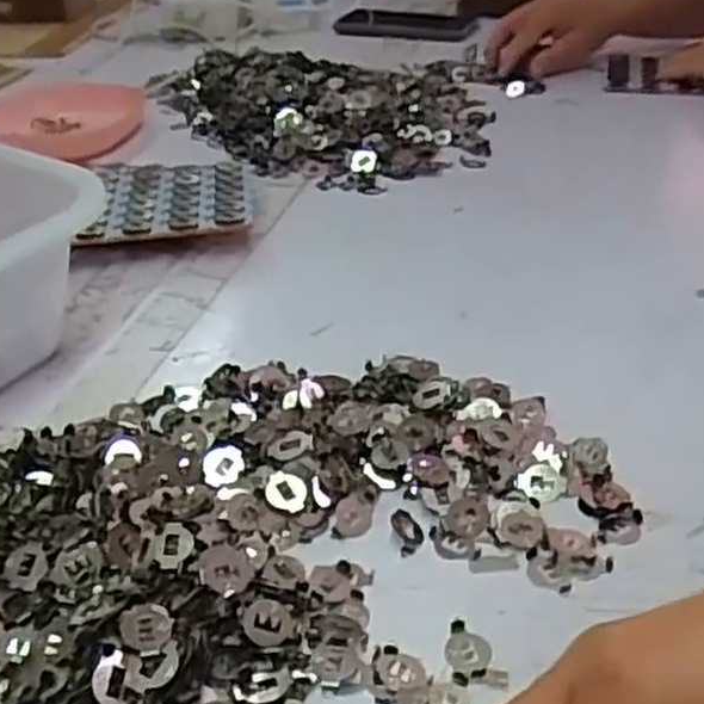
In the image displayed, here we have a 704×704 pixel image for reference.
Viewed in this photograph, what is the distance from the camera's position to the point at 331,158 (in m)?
0.716

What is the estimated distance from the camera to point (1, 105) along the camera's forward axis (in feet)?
2.716

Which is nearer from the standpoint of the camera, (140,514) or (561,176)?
(140,514)

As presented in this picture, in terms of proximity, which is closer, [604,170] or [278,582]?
[278,582]

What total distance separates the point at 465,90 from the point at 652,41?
0.737ft

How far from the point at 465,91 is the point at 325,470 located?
1.916 feet

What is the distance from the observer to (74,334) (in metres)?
0.522

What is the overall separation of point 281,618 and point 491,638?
0.255ft

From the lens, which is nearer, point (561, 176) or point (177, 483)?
point (177, 483)

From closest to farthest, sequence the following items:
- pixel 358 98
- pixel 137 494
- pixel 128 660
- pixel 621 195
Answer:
pixel 128 660 < pixel 137 494 < pixel 621 195 < pixel 358 98

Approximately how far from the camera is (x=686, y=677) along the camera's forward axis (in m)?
0.225

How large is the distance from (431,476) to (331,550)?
57mm

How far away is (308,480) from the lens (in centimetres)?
38.3

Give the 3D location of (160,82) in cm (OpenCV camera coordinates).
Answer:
(-19.3, -27.0, 90.0)

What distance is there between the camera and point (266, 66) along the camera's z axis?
85.3cm

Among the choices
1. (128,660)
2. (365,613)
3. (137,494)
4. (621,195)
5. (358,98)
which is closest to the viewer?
(128,660)

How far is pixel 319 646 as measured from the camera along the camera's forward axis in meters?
0.322

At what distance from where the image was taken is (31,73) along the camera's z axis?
3.319 ft

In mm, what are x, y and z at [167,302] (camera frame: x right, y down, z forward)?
(-113, -30, 545)

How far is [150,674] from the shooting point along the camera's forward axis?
29.8cm

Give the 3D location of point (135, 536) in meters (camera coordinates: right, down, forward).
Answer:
(-0.087, 0.074, 0.356)

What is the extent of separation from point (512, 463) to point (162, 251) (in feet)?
1.003

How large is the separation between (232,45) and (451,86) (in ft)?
0.967
